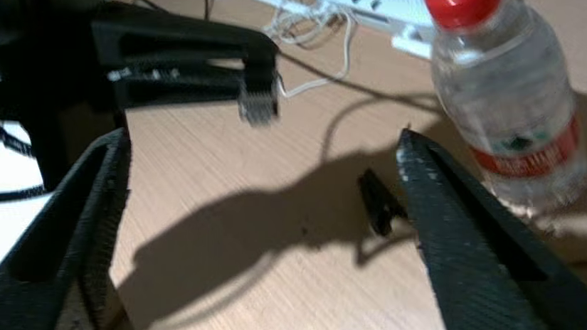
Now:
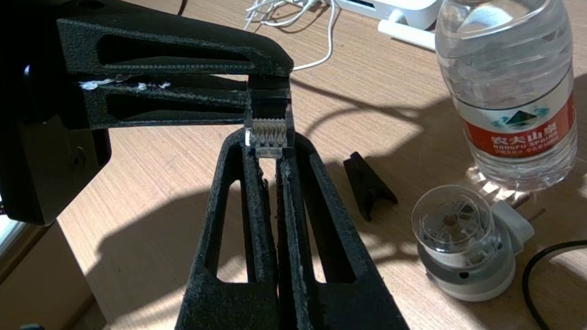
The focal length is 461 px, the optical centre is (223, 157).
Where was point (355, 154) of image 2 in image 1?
[369, 171]
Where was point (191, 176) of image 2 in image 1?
[212, 189]
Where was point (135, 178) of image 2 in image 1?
[162, 195]
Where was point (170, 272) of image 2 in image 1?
[194, 284]
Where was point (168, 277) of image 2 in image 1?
[192, 290]
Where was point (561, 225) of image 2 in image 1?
[572, 242]
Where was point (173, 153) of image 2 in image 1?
[197, 169]
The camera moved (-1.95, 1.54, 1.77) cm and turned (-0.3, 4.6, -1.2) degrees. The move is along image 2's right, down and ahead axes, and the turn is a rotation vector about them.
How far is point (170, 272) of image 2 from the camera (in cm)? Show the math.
Match in image 1: (194, 284)
Lens distortion: small
Corrected for the turn = (194, 284) rotated by (0.3, -4.6, 1.2) degrees = (154, 281)
Disparity in x = 154 - 170 = -16 px
Pixels from centre = 154 - 223 = -69 px
Depth = (focal length · move right - pixels from centre · move ahead) / disparity = (461 · (-1.95) - (-69) · 1.77) / (-16) = (-898.95 - (-122.13)) / (-16) = -776.82 / (-16) = 48.6 cm
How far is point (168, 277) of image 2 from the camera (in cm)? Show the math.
Match in image 1: (192, 290)
Lens distortion: small
Corrected for the turn = (192, 290) rotated by (0.3, -4.6, 1.2) degrees = (152, 287)
Disparity in x = 152 - 168 = -16 px
Pixels from centre = 152 - 223 = -71 px
Depth = (focal length · move right - pixels from centre · move ahead) / disparity = (461 · (-1.95) - (-71) · 1.77) / (-16) = (-898.95 - (-125.67)) / (-16) = -773.28 / (-16) = 48.3 cm
